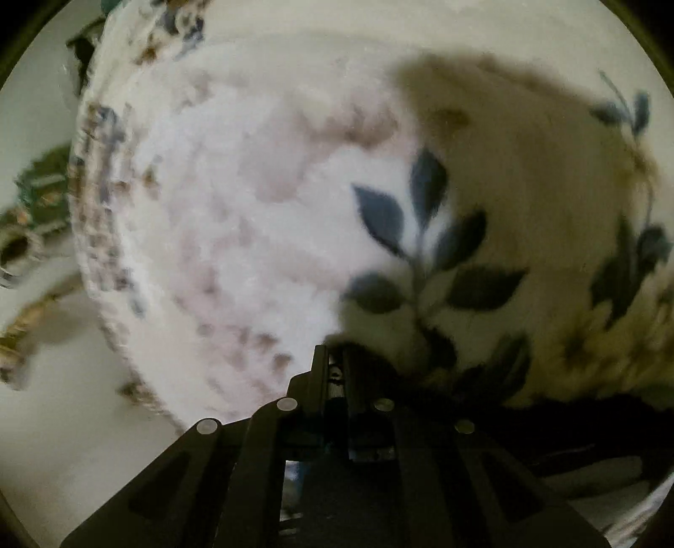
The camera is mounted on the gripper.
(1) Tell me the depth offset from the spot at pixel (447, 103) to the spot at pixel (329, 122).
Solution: 2.5 cm.
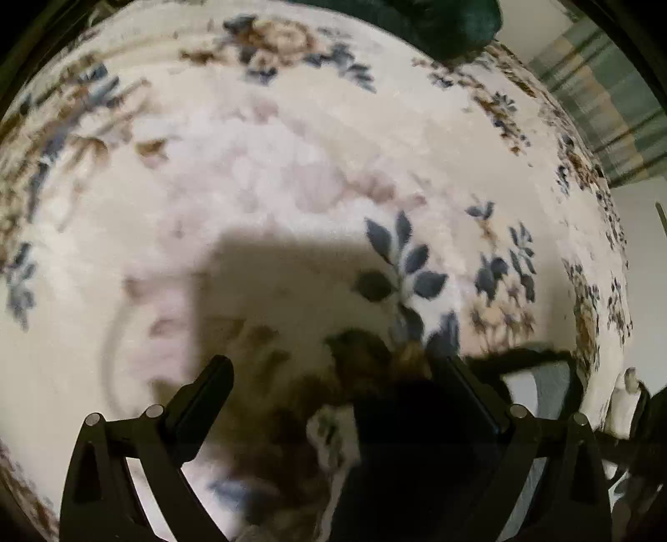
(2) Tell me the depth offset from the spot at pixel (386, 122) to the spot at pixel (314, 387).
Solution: -5.2 cm.
